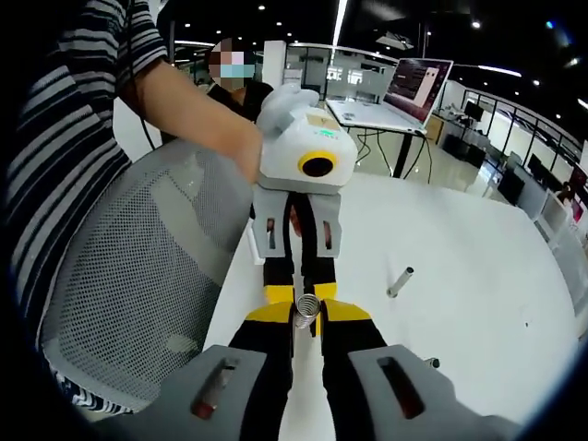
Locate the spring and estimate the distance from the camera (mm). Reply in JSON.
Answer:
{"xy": [306, 306], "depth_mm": 119}

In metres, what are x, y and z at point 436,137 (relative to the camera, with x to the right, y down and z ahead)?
(3.502, -2.070, 3.576)

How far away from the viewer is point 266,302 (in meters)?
0.23

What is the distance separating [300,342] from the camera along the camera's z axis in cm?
19.3

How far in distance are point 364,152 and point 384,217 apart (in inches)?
26.43

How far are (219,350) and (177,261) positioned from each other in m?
0.20

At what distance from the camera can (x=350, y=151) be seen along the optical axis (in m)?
0.13

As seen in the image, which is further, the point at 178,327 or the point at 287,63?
the point at 287,63

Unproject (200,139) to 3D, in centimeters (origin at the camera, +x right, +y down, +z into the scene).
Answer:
(-11.4, -9.7, 20.4)

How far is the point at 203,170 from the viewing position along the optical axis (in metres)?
0.29

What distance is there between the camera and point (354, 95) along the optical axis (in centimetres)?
420.4

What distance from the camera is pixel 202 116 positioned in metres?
0.19

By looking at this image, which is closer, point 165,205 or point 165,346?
point 165,346

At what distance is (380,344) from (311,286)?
3.92 inches

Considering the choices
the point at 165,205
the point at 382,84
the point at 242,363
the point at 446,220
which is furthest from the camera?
the point at 382,84

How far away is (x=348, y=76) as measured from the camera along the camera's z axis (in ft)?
12.87

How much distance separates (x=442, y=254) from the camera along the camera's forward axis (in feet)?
0.95

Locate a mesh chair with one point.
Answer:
(117, 293)

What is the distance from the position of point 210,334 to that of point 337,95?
18.008 ft
